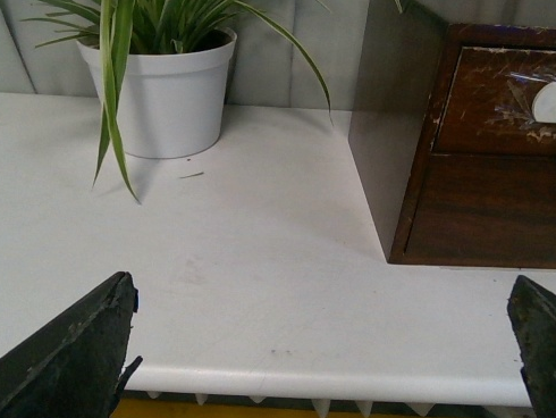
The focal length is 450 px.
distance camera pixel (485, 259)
400 mm
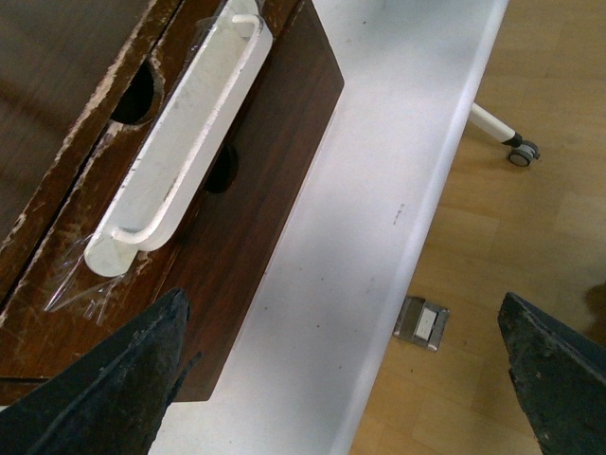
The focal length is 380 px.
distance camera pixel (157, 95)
221 mm
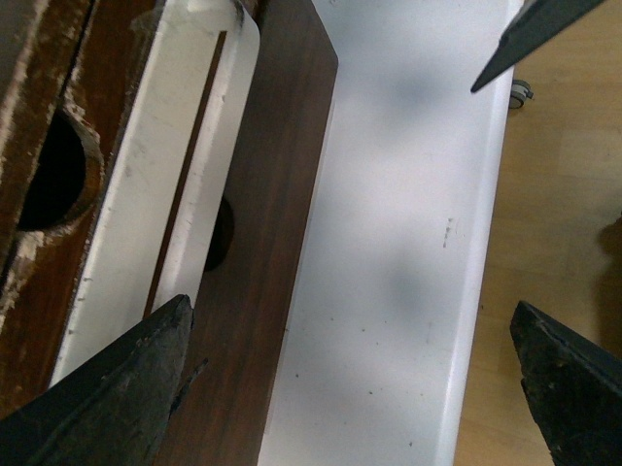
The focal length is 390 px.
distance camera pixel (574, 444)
79 mm
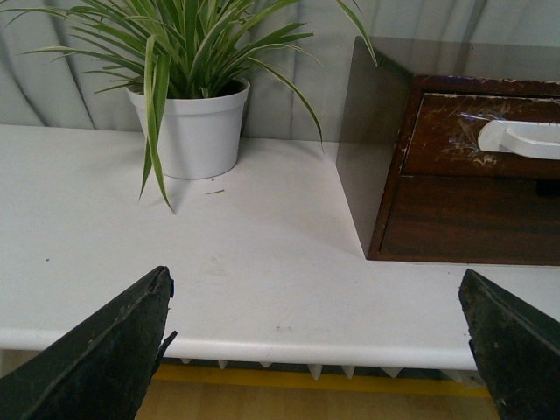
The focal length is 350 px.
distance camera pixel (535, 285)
386 mm
